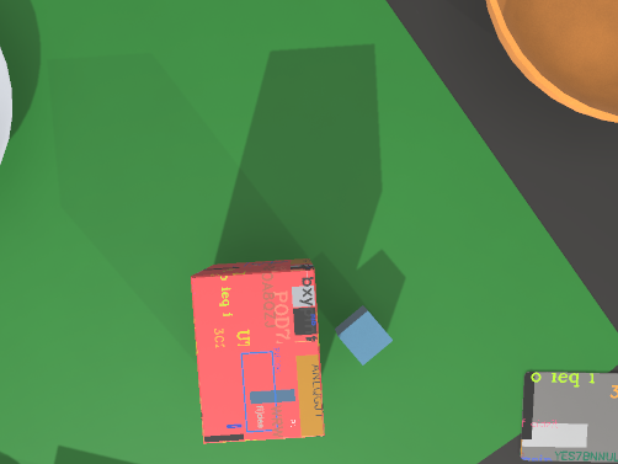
> How far apart, point to point, are the block at (363, 335) and the card at (593, 417)?
15.2 centimetres
> what is distance of the block at (363, 335) to the camera
31.3 centimetres
> How far into the scene is the box at (257, 351), counting from the camera?
25.6 centimetres
> Can you tell how far the card at (593, 417) is from the camera?
33.8 centimetres
> What is the depth value of the spot at pixel (16, 166)?
32.7 centimetres
> How far away does the spot at pixel (307, 78) sit from the point where this was shot?
33.2 centimetres
> the depth at the spot at pixel (500, 433)?
33.8 centimetres
